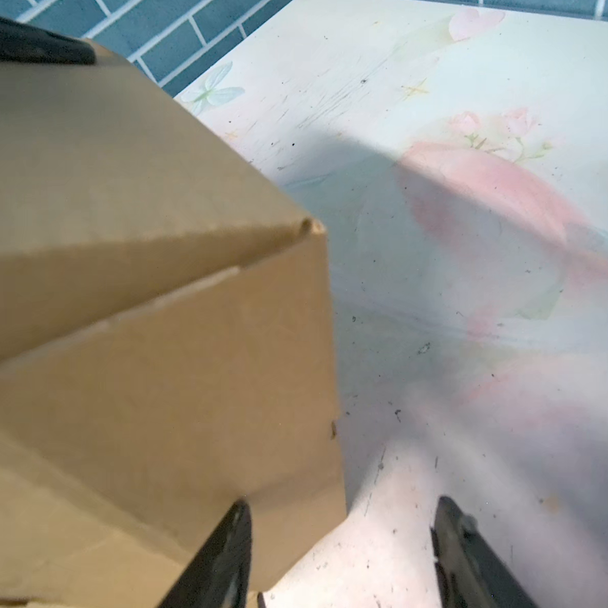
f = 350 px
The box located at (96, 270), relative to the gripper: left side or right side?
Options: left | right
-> left
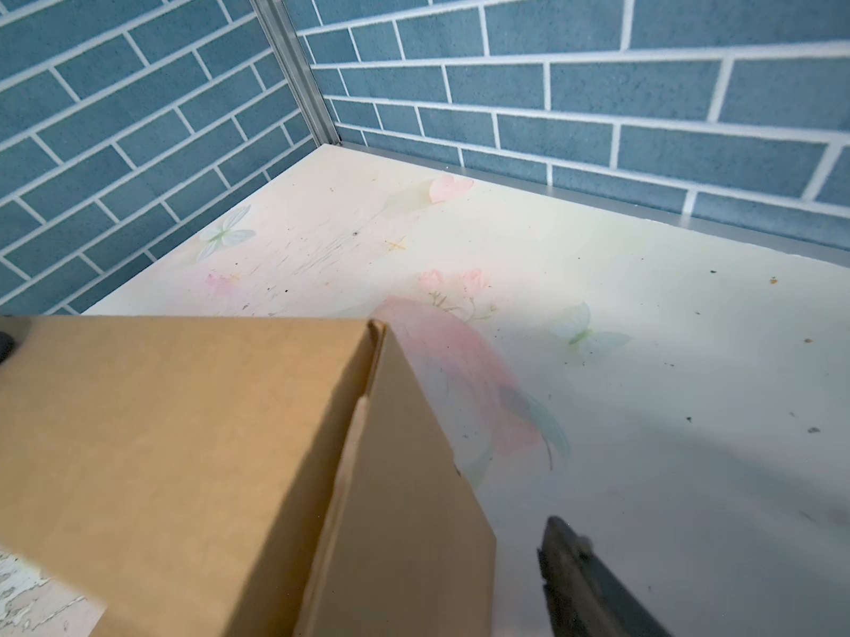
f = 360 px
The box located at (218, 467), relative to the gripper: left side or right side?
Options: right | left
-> left
